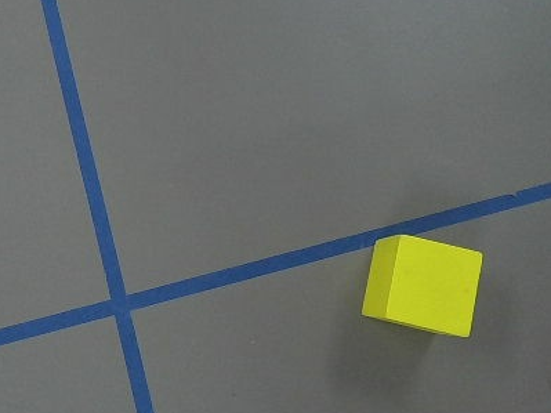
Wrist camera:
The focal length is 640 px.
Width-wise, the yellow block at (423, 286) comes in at 6.3 centimeters.
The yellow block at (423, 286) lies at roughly 36.4 centimeters from the camera.
